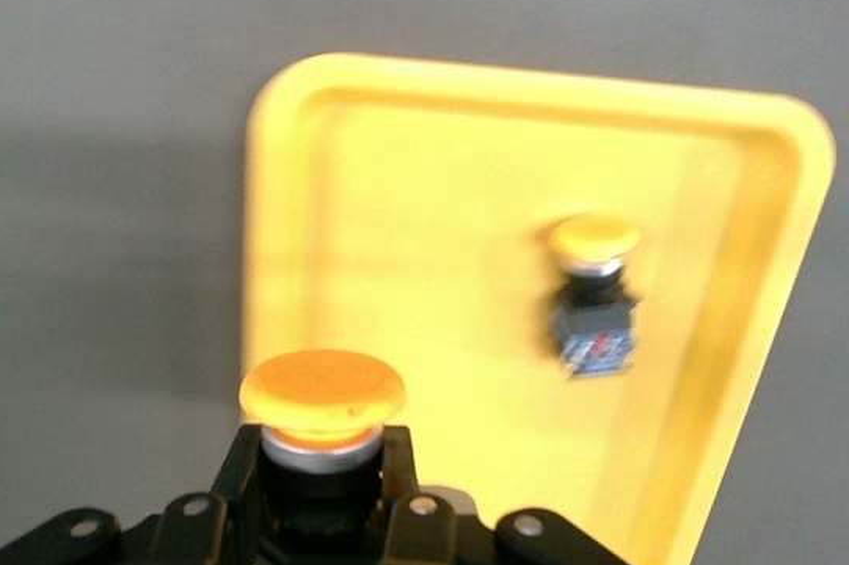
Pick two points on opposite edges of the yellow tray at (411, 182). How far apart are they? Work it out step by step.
Real size ≈ 27.7 cm
Opposite edges: (248, 170), (765, 357)
Size in the image = √((765 - 248)² + (357 - 170)²) = 550 px
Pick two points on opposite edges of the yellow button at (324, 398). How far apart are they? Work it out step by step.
Real size ≈ 3.7 cm
Opposite edges: (240, 398), (404, 398)
Size in the image = 404 - 240 = 164 px
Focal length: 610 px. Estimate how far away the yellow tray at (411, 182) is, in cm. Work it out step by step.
Distance = focal length × real size / size in the image = 610 × 27.7 / 550 = 30.7 cm
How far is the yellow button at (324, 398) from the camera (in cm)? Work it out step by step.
Distance = focal length × real size / size in the image = 610 × 3.7 / 164 = 13.8 cm
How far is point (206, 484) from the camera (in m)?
0.380
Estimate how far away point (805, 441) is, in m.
0.360
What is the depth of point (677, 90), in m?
0.268
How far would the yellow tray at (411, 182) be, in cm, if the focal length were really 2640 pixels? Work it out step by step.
Distance = focal length × real size / size in the image = 2640 × 27.7 / 550 = 133.0 cm
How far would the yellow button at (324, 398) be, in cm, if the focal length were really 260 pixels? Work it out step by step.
Distance = focal length × real size / size in the image = 260 × 3.7 / 164 = 5.9 cm
